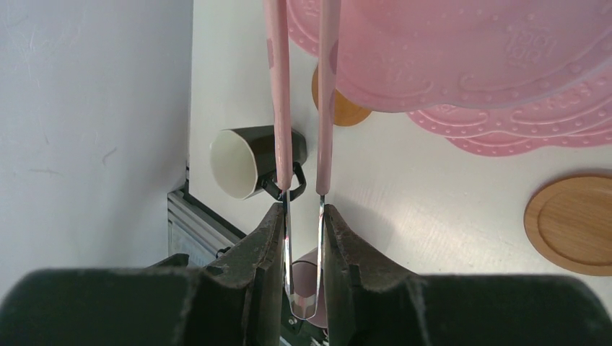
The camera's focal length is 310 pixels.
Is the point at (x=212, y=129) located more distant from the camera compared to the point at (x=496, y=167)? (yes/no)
Yes.
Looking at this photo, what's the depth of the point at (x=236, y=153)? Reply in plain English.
Relative to the camera, the point at (x=236, y=153) sits at a depth of 38.1 centimetres.
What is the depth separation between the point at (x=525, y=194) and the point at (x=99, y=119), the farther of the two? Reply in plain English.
With the point at (x=525, y=194) set to zero depth, the point at (x=99, y=119) sits at 24.7 centimetres.
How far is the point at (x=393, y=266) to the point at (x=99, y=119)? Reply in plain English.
Going straight from the point at (x=393, y=266) to the point at (x=99, y=119) covers 60.4 centimetres.
